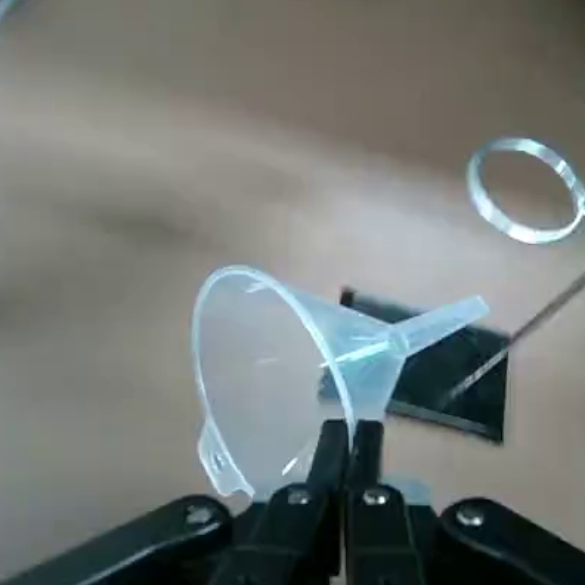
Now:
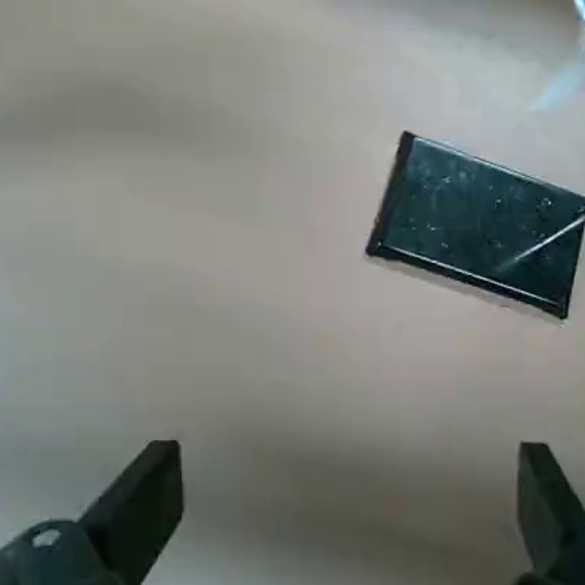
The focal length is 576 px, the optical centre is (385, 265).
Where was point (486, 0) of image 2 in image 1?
[404, 176]
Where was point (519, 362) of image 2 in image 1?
[466, 488]
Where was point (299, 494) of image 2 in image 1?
out of view
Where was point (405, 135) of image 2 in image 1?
[345, 290]
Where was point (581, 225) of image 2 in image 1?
[504, 359]
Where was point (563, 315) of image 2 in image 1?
[500, 439]
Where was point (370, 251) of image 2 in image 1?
[322, 396]
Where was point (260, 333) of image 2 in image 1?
hidden
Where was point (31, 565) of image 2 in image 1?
on the gripper
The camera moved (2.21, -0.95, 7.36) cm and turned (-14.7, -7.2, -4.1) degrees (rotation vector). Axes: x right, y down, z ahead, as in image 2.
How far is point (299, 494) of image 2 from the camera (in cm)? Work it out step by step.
Same point in image 1: out of view, so can't triangulate
Estimated depth ≈ 49.1 cm
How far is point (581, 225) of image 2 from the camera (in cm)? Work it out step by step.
Same point in image 1: (504, 359)
Lens distortion: small
With the camera's turn undone = (504, 359) rotated by (14.7, 7.2, 4.1) degrees = (579, 222)
Shift in y = 222 - 225 = -3 px, too small to triangulate
Estimated depth ≈ 59.0 cm
